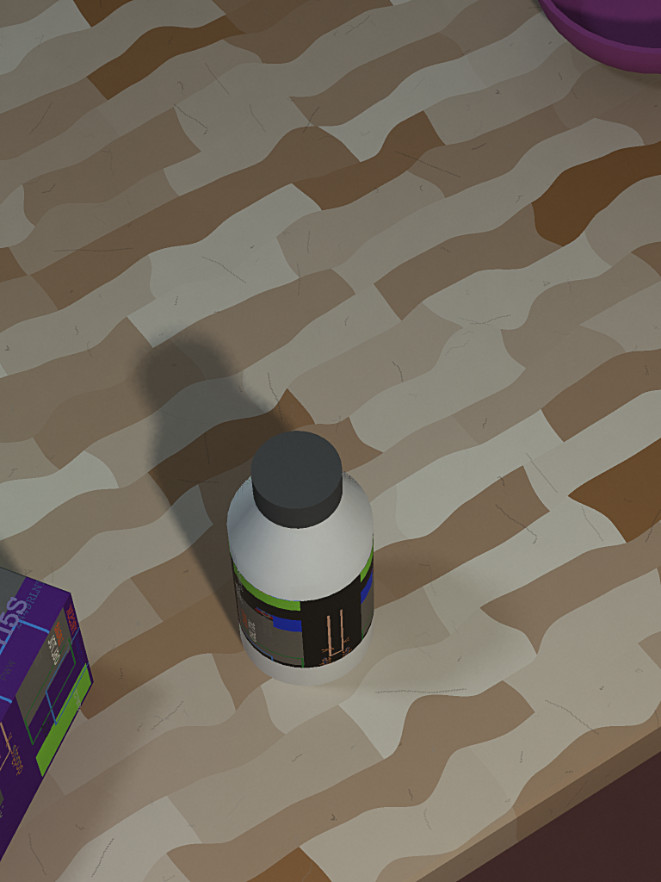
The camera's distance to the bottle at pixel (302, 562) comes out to 73.6 centimetres.
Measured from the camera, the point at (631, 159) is 93.2 centimetres away.
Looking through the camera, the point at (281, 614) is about 76.0 centimetres away.
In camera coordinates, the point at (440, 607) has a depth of 82.1 centimetres.
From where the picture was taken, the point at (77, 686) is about 79.0 centimetres away.
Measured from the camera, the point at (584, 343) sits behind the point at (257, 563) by 14.2 centimetres.
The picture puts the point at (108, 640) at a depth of 81.7 centimetres.
